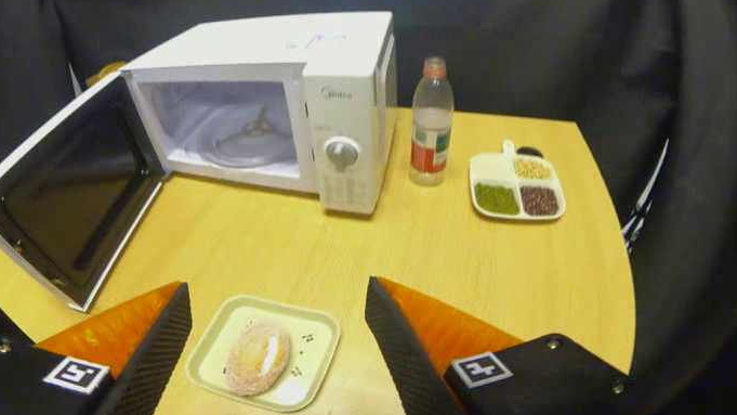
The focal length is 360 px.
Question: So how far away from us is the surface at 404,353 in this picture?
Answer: 111 millimeters

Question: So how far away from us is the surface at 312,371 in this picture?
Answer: 335 millimeters

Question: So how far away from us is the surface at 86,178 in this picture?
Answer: 364 millimeters

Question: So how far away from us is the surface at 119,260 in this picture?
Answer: 429 millimeters

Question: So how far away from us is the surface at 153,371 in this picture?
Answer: 87 millimeters

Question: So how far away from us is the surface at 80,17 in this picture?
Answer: 597 millimeters

